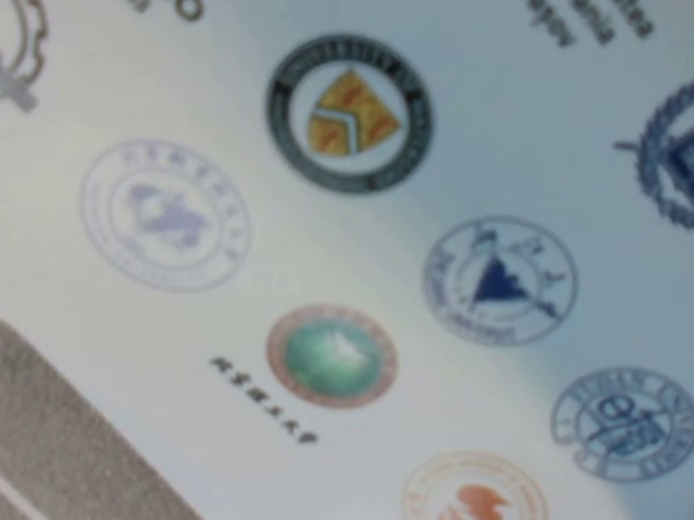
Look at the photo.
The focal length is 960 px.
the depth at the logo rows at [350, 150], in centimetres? 10.6
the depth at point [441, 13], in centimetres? 9.8
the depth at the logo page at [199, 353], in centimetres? 12.4
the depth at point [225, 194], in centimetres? 11.2
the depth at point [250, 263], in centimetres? 11.6
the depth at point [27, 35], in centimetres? 10.9
